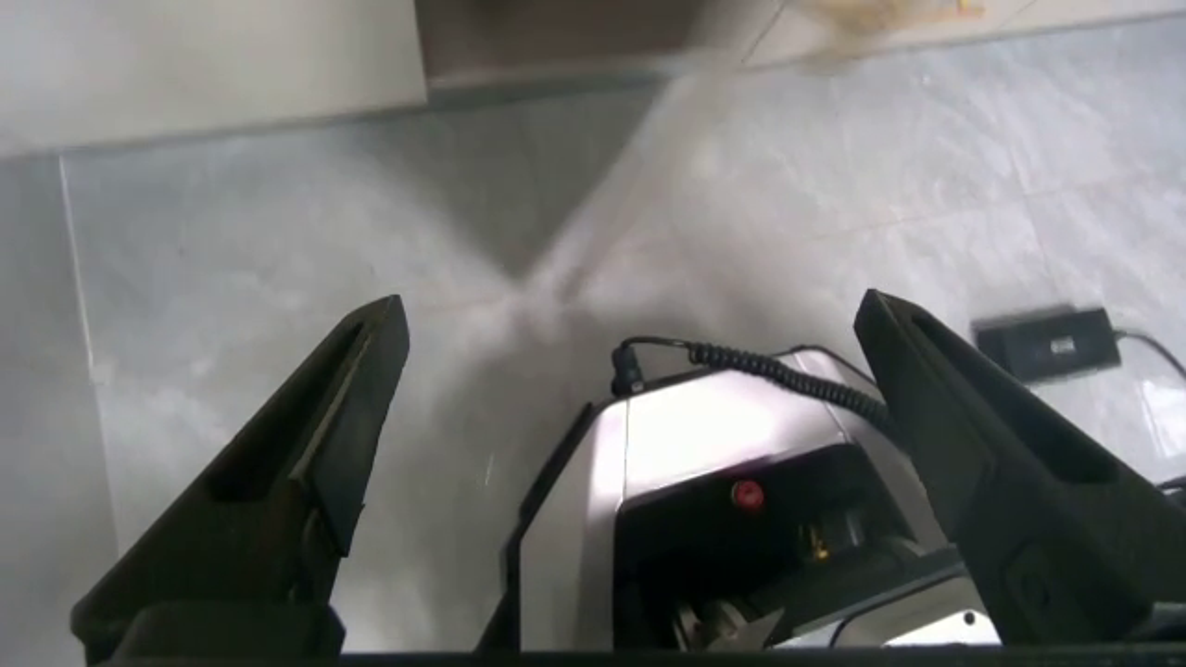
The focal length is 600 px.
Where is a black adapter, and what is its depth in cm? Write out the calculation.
Position in the image: (1047, 341)
Opposite edges: (1046, 310), (1056, 378)
Apparent span = sqrt((1056 - 1046)**2 + (378 - 310)**2) = 69 px
Physical span ~ 10.3 cm
Distance = focal length * physical span / apparent span = 600 * 10.3 / 69 = 89.6 cm
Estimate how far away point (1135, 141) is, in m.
1.044
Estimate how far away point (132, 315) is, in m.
0.696
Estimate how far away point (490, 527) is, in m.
0.749
